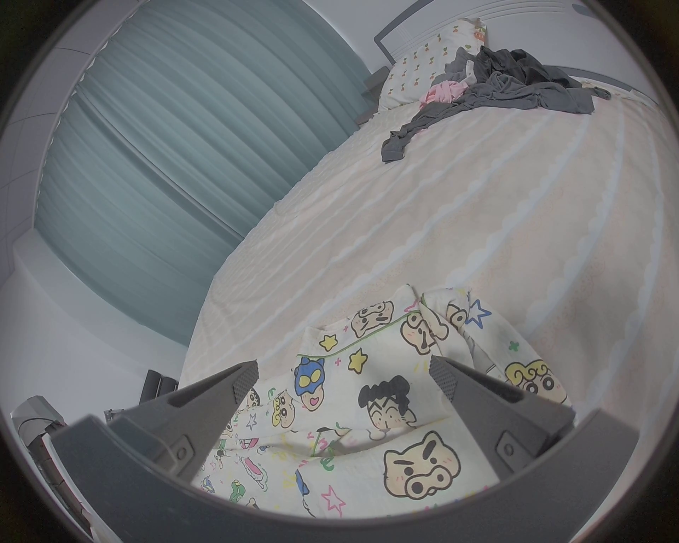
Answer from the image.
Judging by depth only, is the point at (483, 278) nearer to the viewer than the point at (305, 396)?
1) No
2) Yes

2

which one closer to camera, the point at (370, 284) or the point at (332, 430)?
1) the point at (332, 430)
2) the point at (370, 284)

1

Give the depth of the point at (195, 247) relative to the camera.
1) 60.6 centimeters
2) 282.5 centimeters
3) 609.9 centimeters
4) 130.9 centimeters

4

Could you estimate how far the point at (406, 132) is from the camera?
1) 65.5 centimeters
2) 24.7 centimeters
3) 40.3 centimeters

3

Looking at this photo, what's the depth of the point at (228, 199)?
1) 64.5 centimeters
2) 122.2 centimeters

2

